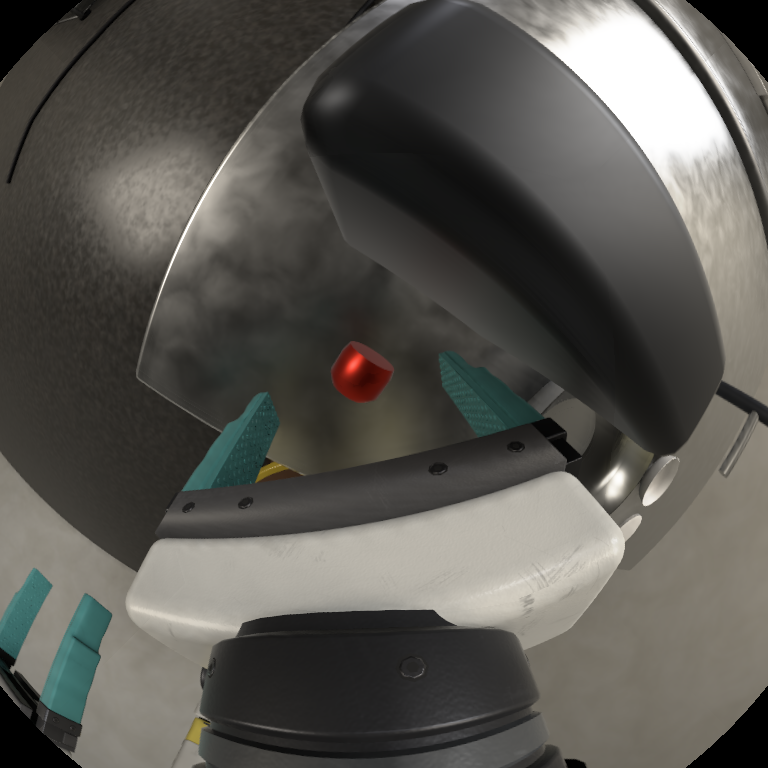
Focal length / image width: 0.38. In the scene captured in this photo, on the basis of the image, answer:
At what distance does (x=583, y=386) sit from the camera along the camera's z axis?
71 mm

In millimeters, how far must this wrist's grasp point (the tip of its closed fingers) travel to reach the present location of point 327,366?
142

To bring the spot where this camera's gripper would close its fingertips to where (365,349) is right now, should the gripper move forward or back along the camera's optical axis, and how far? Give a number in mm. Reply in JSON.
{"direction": "forward", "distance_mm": 44}

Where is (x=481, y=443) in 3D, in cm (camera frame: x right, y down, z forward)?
(2.5, 1.5, 7.3)

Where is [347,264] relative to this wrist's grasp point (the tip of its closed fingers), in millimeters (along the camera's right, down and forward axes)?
(-19, -124, 94)

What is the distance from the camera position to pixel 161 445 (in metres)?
1.30

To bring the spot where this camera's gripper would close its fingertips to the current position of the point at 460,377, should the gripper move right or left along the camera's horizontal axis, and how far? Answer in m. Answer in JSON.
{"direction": "right", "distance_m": 0.056}

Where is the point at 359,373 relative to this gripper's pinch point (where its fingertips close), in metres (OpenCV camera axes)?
(0.001, -0.011, 0.022)

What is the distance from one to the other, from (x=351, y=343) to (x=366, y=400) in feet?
0.14

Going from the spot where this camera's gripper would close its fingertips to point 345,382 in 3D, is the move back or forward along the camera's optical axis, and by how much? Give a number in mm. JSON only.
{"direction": "forward", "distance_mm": 26}

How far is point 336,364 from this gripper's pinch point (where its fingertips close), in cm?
4.2

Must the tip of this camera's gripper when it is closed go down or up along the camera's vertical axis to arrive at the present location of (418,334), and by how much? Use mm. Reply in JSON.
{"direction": "up", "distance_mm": 57}

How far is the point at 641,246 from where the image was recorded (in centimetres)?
3.4

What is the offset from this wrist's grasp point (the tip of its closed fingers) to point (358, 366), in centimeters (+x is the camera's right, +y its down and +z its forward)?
(0.0, -1.6, 2.1)

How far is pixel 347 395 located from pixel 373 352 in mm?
43

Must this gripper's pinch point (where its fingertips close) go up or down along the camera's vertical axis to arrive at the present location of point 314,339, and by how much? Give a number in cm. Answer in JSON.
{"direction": "up", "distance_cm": 5.1}

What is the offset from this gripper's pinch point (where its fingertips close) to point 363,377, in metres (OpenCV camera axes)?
(0.003, -0.008, 0.023)

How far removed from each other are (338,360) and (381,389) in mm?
39

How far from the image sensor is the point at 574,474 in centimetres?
7.3

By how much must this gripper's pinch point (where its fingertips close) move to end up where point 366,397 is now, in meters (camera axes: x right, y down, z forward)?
(0.005, 0.006, 0.031)
